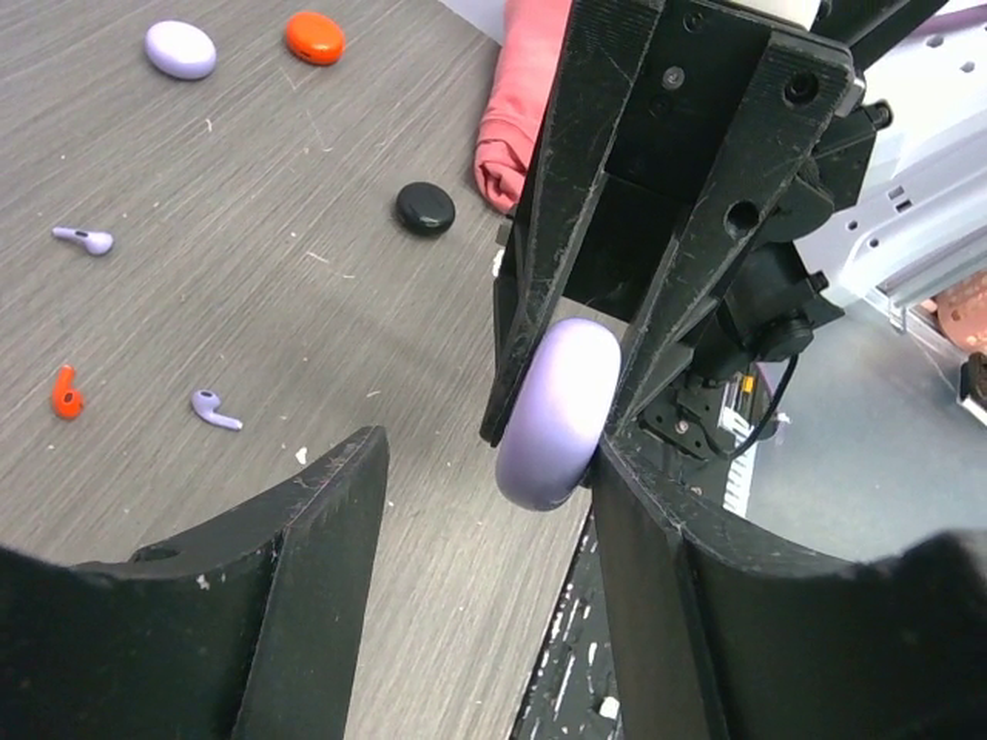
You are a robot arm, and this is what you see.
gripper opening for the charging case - 4.8 cm
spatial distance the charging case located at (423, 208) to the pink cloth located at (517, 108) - 15.3 cm
